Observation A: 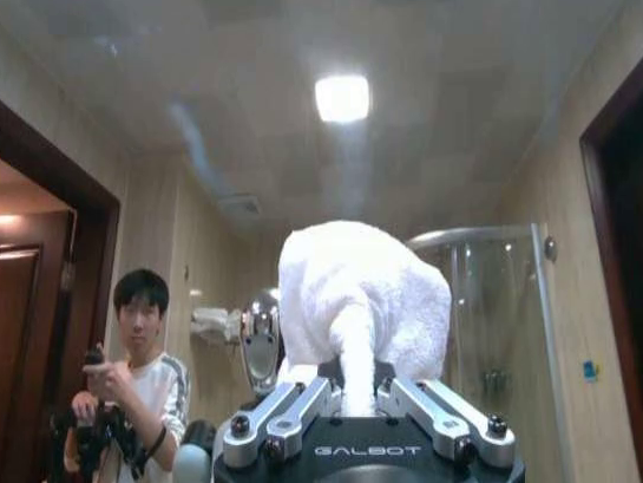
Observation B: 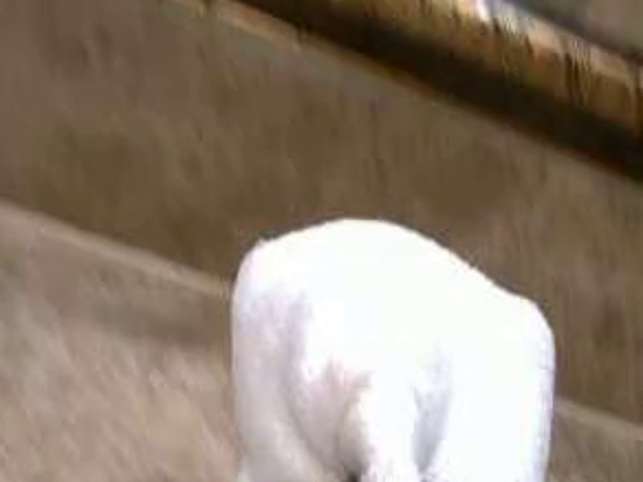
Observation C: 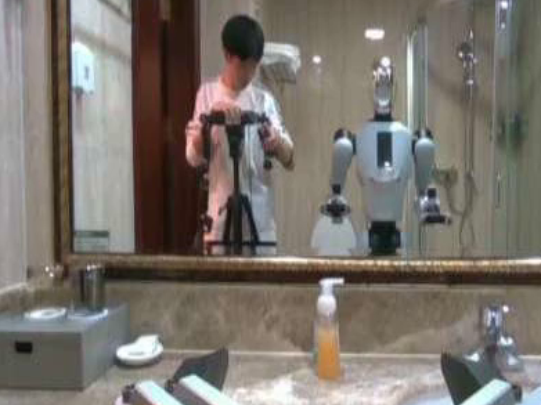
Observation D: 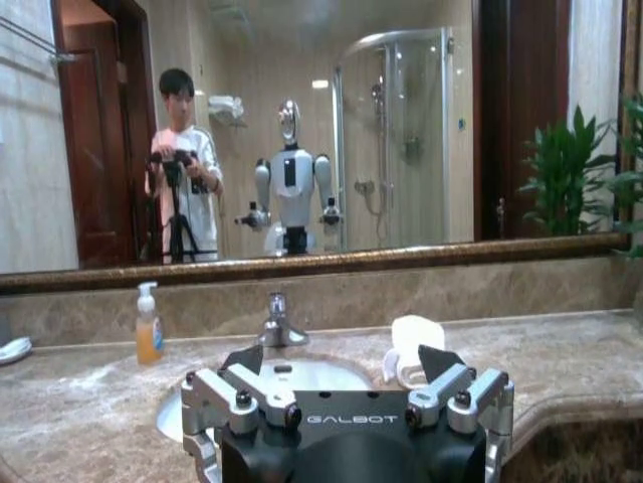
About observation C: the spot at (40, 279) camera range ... 1.2 m
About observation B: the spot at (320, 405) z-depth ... 0.2 m
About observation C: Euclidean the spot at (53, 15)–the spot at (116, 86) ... 0.5 m
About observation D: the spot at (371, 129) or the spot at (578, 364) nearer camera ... The spot at (578, 364)
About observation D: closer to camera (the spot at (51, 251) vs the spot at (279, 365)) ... The spot at (279, 365)
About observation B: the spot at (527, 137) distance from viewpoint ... 0.4 m
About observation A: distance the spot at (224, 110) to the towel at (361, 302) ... 1.6 m
